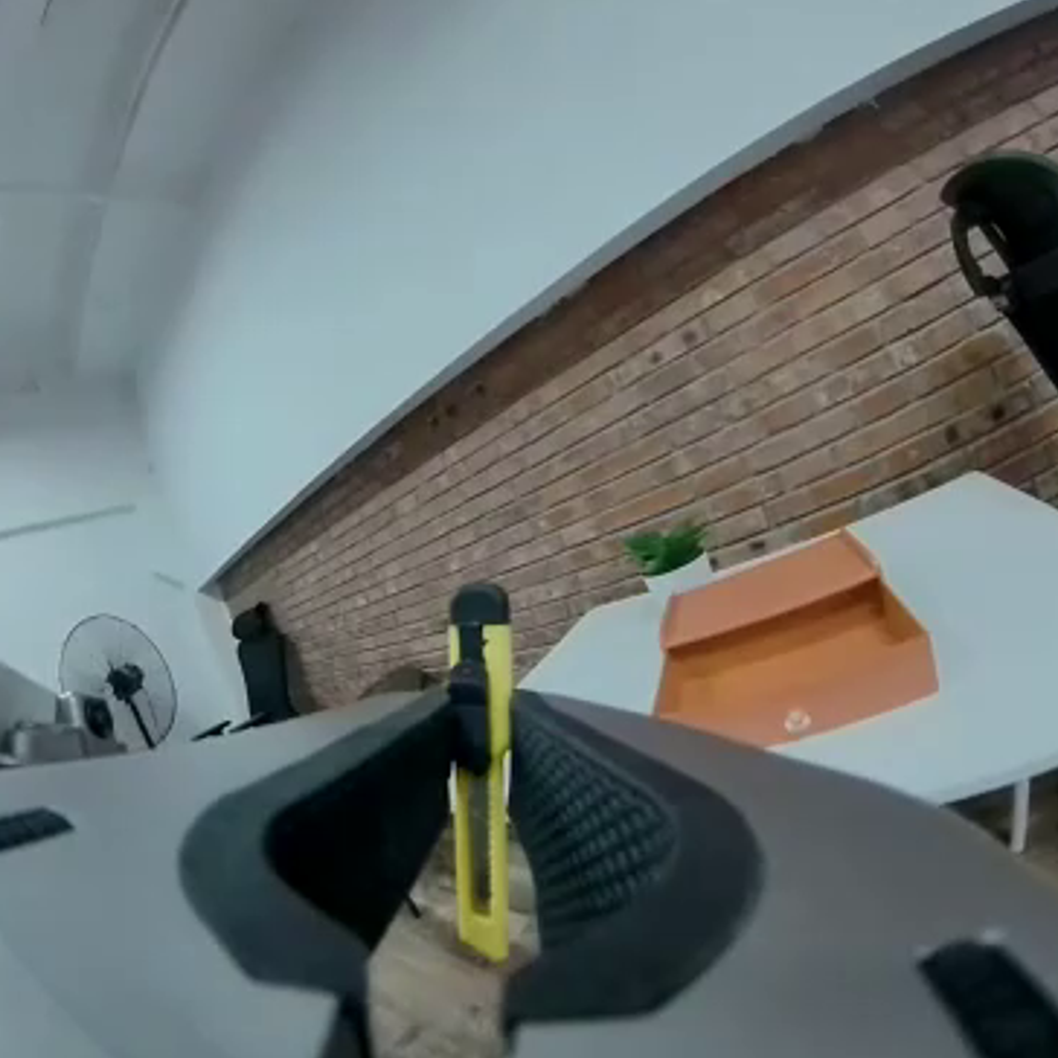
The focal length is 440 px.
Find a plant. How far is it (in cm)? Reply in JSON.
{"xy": [658, 553], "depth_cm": 62.7}
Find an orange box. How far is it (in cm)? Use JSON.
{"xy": [794, 646], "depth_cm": 39.3}
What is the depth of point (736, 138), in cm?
62.4
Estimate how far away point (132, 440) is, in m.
2.69
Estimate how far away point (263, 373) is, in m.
1.63
